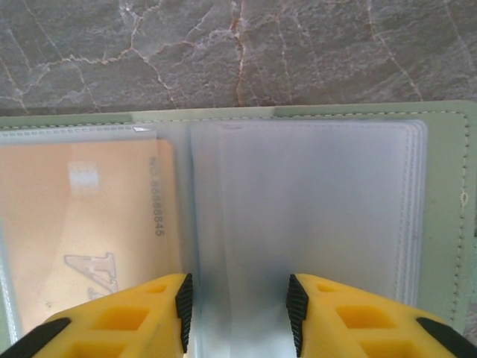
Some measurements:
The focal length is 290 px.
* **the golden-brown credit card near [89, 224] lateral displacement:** Left: 5 centimeters.
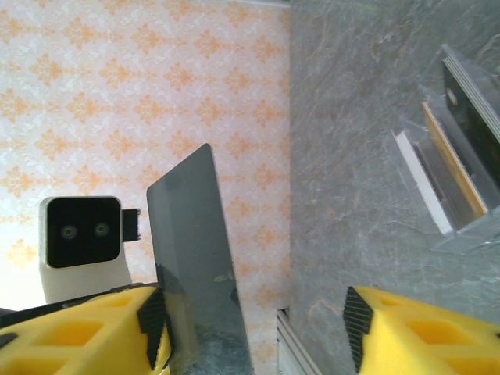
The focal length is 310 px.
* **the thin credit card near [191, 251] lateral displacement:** Left: 2 centimeters.
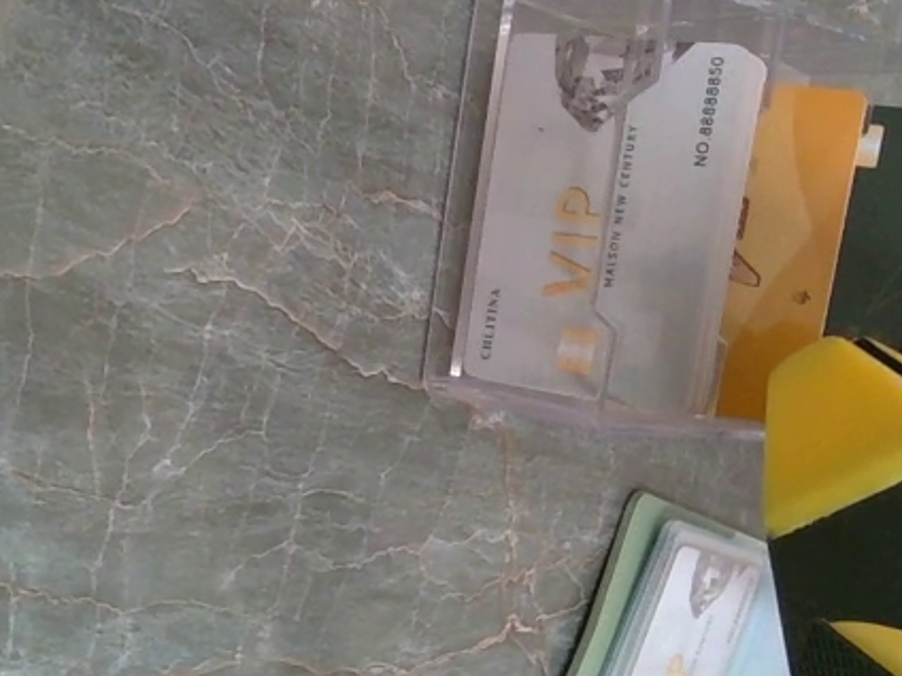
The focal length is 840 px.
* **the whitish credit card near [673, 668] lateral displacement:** Right: 10 centimeters.
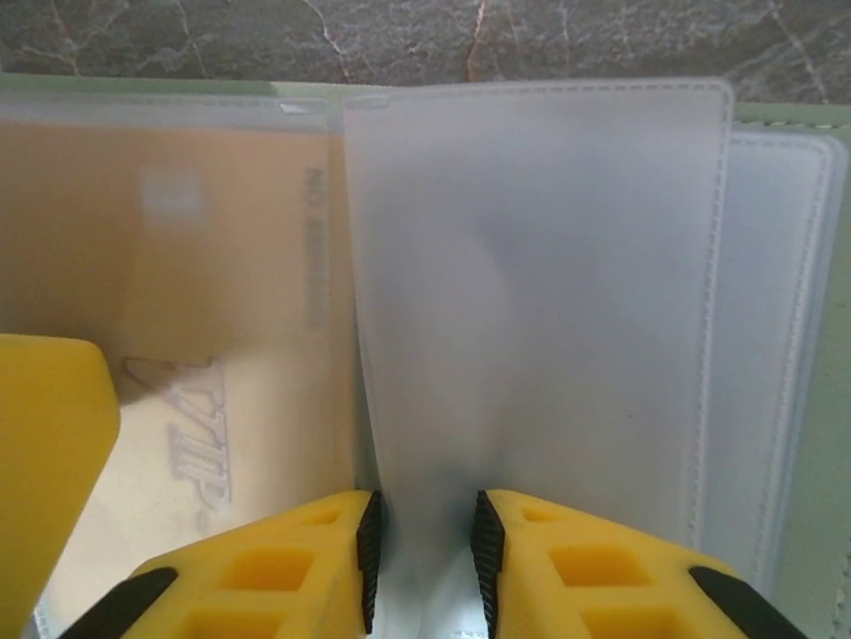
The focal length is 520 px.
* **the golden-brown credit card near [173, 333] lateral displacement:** Left: 5 centimeters.
